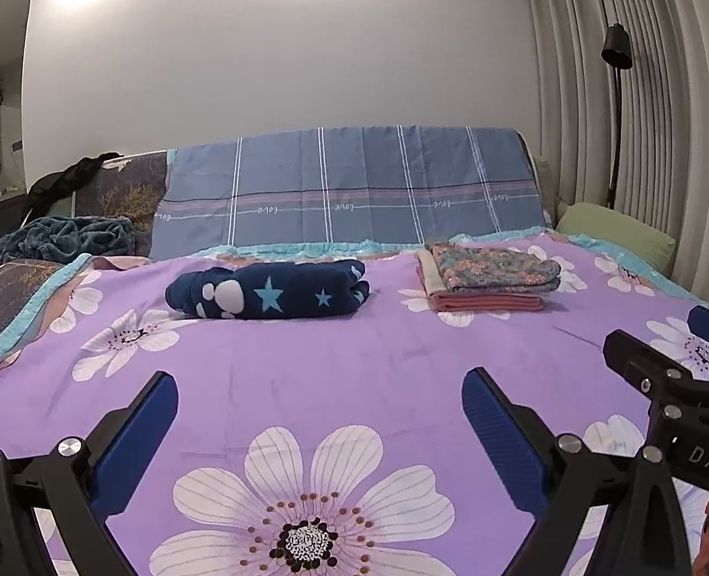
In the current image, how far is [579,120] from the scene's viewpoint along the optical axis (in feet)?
3.87

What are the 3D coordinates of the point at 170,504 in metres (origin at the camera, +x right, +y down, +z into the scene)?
(-0.147, 0.183, 0.213)

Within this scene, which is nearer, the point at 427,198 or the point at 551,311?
the point at 551,311

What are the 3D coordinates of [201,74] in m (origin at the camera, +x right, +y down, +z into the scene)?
(-0.626, -0.905, 1.139)

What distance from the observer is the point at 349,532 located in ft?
0.69

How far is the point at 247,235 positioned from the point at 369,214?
0.41 metres

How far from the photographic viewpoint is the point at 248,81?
1.19m

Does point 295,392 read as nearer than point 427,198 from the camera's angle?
Yes

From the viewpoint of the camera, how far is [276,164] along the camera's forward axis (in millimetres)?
1130

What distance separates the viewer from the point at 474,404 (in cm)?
10.6

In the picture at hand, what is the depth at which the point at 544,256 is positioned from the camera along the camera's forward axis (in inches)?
32.31

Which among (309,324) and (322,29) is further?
(322,29)

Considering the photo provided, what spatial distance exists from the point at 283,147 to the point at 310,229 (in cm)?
34.2

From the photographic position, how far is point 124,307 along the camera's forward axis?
0.62 m

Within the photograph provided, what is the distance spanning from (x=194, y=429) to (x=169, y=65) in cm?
150.6

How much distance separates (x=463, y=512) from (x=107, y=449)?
10.04 inches

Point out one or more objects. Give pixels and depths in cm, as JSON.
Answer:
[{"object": "purple flowered bed cover", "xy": [382, 359], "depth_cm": 42.1}]

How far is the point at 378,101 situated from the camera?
4.253 feet
